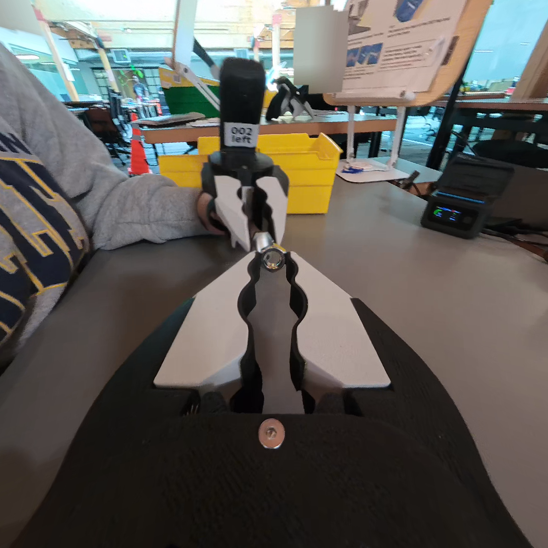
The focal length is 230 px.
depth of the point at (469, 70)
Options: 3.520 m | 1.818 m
3.520 m
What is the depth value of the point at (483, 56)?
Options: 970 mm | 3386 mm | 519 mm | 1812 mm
3386 mm
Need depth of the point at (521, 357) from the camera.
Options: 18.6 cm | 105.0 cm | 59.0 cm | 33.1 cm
18.6 cm
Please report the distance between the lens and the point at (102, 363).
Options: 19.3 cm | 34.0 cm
19.3 cm
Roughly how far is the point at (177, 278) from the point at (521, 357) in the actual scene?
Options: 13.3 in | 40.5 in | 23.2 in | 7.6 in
13.3 in
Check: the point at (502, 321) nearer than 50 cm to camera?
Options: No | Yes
Yes
